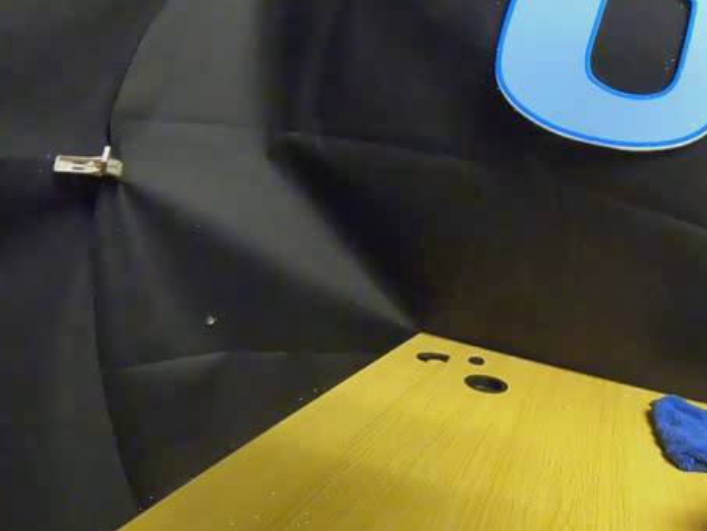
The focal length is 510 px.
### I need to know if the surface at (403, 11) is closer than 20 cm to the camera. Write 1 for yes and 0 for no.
0

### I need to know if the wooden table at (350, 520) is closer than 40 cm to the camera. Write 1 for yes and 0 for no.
1

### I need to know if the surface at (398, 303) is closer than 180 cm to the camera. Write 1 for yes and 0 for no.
1

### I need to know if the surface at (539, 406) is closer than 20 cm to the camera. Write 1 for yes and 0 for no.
0

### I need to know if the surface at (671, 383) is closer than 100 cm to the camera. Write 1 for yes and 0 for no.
1

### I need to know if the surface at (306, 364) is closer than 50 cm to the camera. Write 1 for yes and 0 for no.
0

